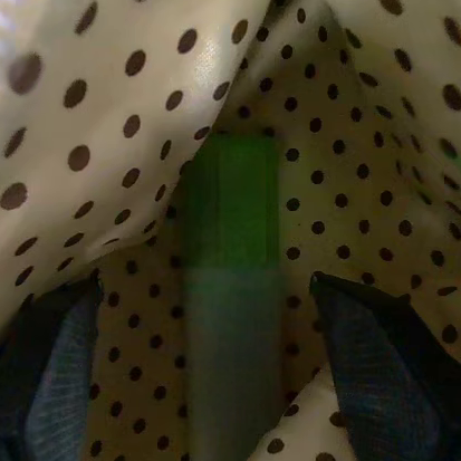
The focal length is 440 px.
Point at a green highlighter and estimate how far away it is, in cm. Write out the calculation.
Position in the image: (227, 290)
Edges: (186, 326), (280, 323)
Size in the image = √((280 - 186)² + (326 - 323)²) = 94 px
Real size ≈ 2.5 cm
Depth = focal length × real size / size in the image = 440 × 2.5 / 94 = 11.7 cm
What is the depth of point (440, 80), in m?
0.073
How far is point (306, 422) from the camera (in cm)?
9.7
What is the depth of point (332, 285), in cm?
9.1
